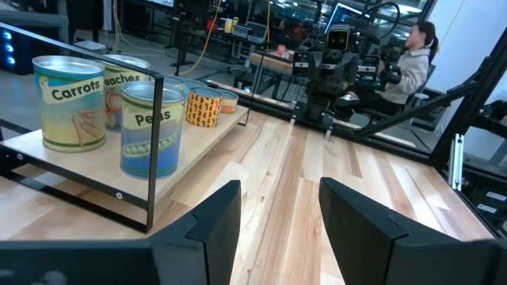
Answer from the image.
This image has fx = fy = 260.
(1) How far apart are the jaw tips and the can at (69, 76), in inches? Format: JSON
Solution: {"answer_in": 11.2}
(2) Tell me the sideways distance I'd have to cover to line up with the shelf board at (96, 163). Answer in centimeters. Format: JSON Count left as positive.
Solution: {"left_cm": 20.2}
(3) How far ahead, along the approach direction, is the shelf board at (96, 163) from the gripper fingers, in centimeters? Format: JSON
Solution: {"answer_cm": 18.2}
